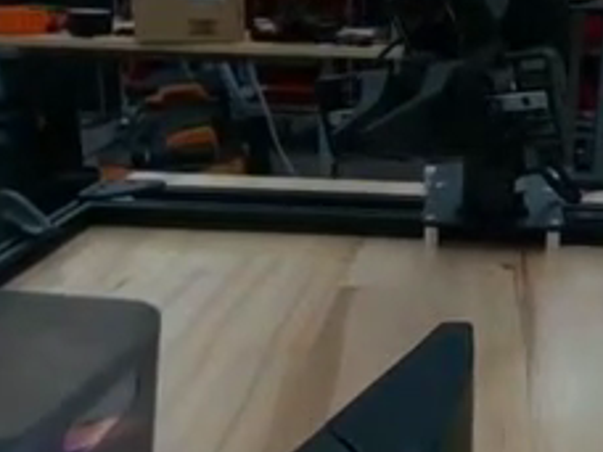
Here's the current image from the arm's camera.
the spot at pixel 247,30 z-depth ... 3.0 meters
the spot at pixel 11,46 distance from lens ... 3.0 meters
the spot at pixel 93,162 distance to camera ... 3.1 meters
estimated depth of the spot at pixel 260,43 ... 2.9 meters
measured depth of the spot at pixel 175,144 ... 2.8 meters
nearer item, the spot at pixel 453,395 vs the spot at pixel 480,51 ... the spot at pixel 453,395
